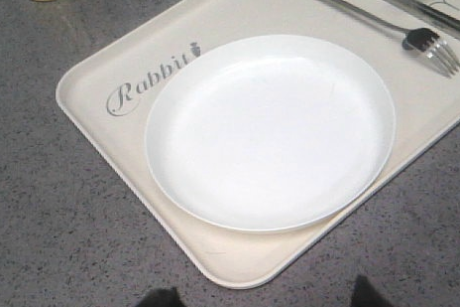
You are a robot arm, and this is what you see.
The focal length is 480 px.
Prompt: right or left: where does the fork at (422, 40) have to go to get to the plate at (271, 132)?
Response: left

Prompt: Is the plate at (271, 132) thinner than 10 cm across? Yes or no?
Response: no

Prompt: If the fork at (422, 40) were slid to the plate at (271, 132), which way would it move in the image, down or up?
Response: down

